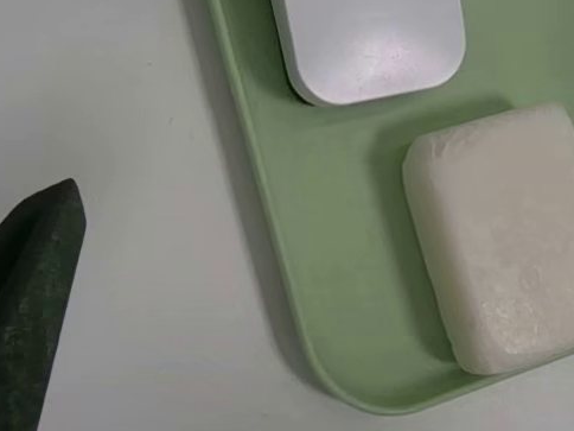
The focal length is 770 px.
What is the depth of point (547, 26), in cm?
29.6
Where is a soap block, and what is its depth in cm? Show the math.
Pixel: (495, 173)
Opposite edges: (479, 121), (546, 359)
Span in the image = sqrt((546 - 479)^2 + (359 - 121)^2) = 247 px
Real span: about 8.5 cm
Depth = focal length * real span / span in the image = 770 * 8.5 / 247 = 26.5 cm
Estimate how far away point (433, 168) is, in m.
0.256
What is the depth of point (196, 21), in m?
0.263
